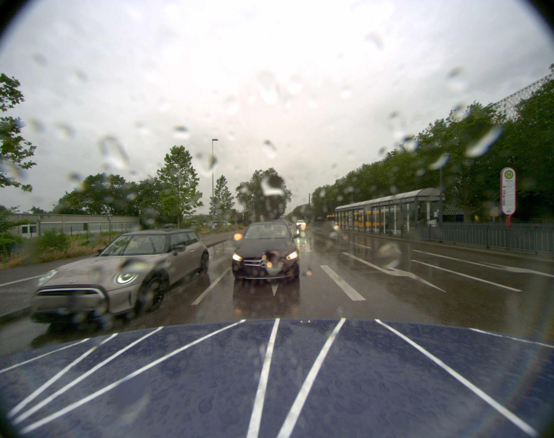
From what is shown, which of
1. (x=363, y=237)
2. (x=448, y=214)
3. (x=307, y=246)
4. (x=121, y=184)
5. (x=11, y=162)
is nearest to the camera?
(x=11, y=162)

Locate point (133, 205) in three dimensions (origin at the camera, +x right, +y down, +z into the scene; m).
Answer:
(-41.86, -4.47, 56.19)

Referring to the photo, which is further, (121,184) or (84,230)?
(121,184)

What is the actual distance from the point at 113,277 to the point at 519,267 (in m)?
10.6

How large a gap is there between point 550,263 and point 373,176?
48.5 metres

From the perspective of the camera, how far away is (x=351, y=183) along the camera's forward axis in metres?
60.0

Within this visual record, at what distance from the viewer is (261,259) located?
4646 mm

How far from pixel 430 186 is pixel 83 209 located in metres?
92.5

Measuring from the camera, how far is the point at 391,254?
1438cm

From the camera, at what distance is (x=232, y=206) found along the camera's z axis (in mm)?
31026

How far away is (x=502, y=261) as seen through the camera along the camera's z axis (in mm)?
6626

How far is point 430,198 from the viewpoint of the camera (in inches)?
459

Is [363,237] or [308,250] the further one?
[363,237]

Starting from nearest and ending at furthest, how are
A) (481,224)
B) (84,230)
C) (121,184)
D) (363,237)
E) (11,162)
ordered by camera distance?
(11,162), (363,237), (481,224), (84,230), (121,184)

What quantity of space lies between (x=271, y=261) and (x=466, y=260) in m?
9.29

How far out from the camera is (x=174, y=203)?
709 inches

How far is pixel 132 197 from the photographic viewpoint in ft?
186

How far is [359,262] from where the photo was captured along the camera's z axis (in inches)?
290

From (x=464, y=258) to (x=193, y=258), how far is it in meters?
9.73

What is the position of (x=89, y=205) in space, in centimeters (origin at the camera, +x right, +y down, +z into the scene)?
(-5348, -441, 5525)

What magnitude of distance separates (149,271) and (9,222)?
23.8m

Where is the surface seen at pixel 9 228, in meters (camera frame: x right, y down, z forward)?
(-22.48, 0.64, 16.31)

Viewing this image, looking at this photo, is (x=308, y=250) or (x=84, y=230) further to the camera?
(x=84, y=230)
